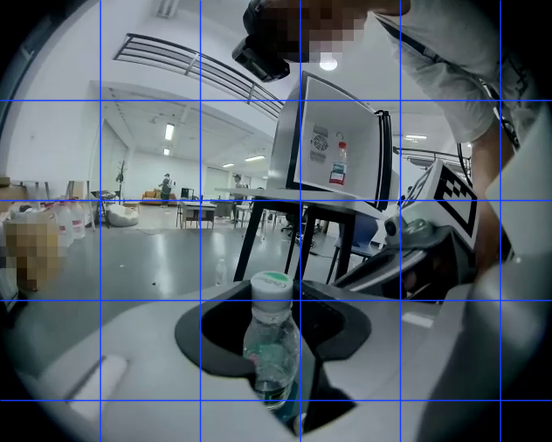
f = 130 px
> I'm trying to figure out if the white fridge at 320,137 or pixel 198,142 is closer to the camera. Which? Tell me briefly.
It looks like the white fridge at 320,137 is nearer.
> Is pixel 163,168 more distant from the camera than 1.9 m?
yep
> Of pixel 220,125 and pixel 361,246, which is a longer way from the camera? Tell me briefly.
That's pixel 220,125.
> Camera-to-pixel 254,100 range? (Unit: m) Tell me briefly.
Around 2.6 m.
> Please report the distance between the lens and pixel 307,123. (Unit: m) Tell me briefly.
It's roughly 0.6 m from the lens.
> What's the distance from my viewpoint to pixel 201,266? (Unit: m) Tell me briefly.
Depth: 1.2 m.
